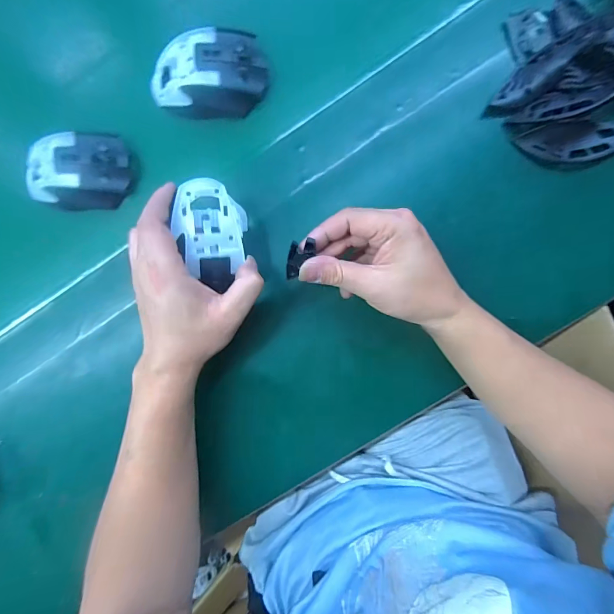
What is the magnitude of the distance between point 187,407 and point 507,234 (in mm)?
342

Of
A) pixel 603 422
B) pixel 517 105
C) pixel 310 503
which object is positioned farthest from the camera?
pixel 310 503

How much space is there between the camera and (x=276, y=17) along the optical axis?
357 mm

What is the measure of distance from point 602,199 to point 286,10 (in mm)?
357

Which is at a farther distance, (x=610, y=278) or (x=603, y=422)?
(x=610, y=278)

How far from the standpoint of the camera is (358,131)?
1.152 ft

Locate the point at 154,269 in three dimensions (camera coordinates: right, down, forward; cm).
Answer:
(-11.6, -2.9, 27.2)

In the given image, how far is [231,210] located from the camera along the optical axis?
1.002 feet

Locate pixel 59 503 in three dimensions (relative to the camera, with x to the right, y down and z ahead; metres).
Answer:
(-0.272, 0.217, 0.393)

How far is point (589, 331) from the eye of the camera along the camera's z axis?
0.365 meters

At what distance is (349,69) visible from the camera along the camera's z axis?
0.356 m

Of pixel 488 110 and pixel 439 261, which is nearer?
pixel 439 261

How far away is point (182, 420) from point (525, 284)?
1.126 feet

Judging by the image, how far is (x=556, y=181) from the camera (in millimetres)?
340

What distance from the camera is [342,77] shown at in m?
0.355

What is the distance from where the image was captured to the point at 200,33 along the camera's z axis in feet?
1.097

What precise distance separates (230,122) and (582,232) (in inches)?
14.13

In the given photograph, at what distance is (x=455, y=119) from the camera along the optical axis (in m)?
0.340

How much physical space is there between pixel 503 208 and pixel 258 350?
0.276 meters

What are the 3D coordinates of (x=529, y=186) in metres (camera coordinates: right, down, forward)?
(0.214, -0.116, 0.343)

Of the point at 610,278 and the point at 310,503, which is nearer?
the point at 610,278

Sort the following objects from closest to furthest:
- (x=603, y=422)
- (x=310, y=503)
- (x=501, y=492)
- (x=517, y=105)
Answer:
(x=603, y=422) → (x=517, y=105) → (x=501, y=492) → (x=310, y=503)

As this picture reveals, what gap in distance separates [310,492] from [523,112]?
1.507 ft
